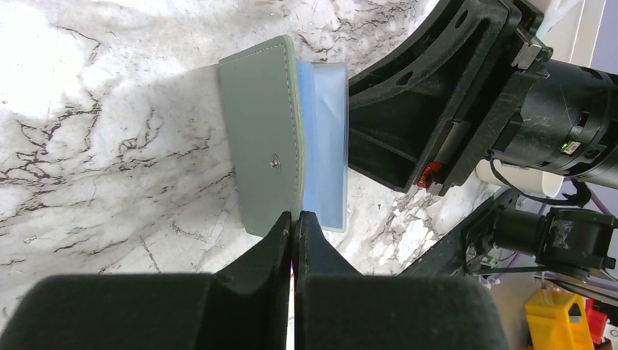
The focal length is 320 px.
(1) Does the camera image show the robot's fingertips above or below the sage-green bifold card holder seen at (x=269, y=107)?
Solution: below
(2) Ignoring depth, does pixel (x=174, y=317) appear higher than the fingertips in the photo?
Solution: no
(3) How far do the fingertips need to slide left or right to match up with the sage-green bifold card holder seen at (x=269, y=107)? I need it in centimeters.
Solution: left: 1.3 cm
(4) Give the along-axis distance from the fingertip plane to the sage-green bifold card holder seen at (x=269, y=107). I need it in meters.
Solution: approx. 0.041 m
